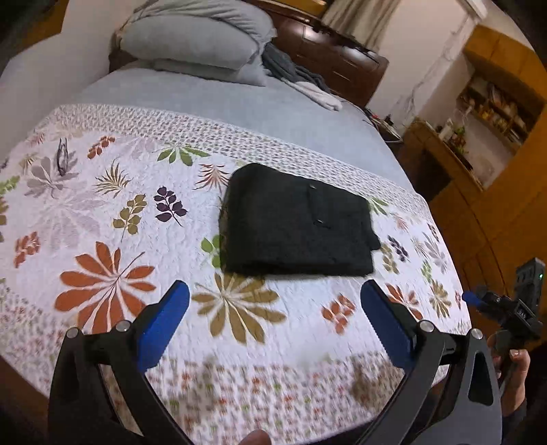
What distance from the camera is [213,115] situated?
2.068ft

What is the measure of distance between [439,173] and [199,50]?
2.285 m

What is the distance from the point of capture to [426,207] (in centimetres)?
85.0

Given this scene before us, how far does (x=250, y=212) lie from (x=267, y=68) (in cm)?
124.1

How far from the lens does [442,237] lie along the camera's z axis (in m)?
1.463

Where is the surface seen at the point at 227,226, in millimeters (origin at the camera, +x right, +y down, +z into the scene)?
(-81, 2, 363)

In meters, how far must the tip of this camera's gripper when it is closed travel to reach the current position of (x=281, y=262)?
0.192

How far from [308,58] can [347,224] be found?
65.31 inches

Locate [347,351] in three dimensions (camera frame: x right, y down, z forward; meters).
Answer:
(0.132, 0.227, 0.314)

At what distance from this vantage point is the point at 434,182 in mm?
1764

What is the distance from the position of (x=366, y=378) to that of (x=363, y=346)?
2.66 inches

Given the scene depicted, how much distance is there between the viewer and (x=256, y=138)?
642 millimetres

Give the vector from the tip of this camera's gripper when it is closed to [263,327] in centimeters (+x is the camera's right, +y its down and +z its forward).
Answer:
(-1.6, 12.2, 16.8)

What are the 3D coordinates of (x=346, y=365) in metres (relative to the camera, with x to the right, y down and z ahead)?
(0.128, 0.248, 0.298)

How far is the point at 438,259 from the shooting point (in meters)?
0.612

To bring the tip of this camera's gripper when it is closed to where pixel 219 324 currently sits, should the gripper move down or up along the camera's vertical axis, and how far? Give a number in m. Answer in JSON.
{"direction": "down", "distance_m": 0.109}

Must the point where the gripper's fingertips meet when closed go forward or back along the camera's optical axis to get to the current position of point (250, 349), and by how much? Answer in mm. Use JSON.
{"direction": "forward", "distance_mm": 138}

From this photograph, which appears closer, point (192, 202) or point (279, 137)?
point (192, 202)

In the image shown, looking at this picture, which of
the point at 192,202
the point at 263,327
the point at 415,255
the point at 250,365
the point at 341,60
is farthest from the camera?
the point at 341,60

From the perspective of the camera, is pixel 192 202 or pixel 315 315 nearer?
pixel 315 315

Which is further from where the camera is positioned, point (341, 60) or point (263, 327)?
point (341, 60)

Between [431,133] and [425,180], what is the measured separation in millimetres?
562

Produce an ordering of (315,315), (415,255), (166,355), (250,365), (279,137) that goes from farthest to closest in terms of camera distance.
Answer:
(279,137) → (415,255) → (315,315) → (250,365) → (166,355)

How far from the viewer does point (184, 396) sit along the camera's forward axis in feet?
0.627

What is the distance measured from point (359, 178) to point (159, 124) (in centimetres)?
69.4

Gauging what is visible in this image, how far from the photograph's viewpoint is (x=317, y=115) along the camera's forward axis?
97.7 cm

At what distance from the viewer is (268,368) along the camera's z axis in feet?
0.851
